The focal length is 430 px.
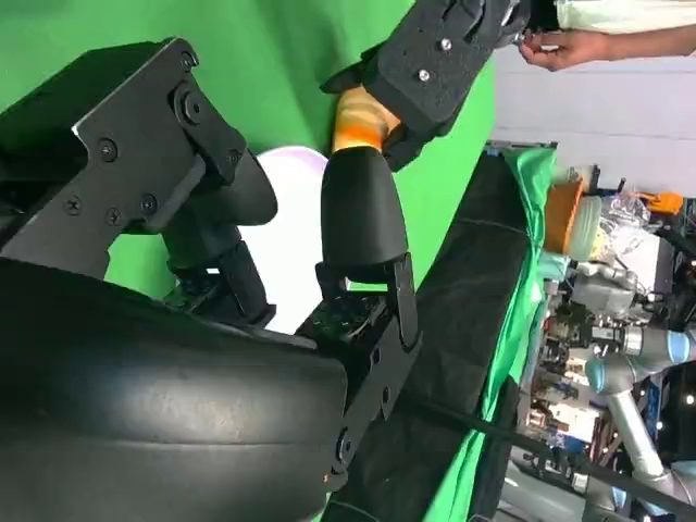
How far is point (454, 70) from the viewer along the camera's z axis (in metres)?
0.258

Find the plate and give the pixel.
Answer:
(284, 233)

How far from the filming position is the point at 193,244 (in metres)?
0.125

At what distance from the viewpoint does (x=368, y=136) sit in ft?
1.119

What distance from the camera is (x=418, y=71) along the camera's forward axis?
0.253 meters

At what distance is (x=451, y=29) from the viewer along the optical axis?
25.4 centimetres

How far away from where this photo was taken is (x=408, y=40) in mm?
250

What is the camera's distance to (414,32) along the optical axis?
251 millimetres

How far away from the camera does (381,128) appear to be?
1.117 ft
